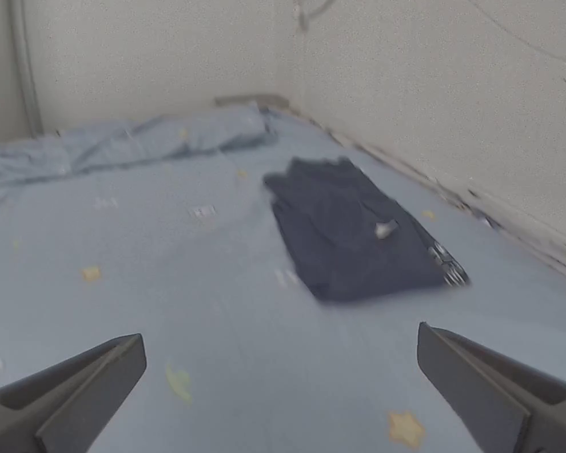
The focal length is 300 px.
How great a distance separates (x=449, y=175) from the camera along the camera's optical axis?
0.65 m

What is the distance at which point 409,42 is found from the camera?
64.1 centimetres

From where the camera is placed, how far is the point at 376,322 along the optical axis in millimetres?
352

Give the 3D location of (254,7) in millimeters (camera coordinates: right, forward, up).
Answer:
(-170, 1502, 1314)

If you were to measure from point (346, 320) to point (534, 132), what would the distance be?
475 mm

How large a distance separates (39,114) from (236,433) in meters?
2.00

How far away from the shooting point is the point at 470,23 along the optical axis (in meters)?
0.47

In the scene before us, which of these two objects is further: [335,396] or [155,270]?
[155,270]

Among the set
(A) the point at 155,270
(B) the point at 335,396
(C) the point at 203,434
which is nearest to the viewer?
(C) the point at 203,434

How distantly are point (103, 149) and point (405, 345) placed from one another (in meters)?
0.88

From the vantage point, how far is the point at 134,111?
157.6cm

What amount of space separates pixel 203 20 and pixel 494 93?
5.325ft

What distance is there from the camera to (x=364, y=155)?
33.03 inches

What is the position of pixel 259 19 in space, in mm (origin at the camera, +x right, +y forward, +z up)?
(-140, 1549, 1255)

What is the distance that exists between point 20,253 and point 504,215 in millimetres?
925

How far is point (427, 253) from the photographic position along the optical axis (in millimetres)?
433

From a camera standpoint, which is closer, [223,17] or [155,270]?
[155,270]

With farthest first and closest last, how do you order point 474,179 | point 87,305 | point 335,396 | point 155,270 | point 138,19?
1. point 138,19
2. point 474,179
3. point 155,270
4. point 87,305
5. point 335,396

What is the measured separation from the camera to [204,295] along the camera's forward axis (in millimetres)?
388

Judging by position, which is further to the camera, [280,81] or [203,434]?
[280,81]

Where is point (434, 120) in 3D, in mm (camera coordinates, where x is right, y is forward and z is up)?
(370, 646, 247)

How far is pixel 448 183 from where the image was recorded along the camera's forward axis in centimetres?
64.5

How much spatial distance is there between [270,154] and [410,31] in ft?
1.68
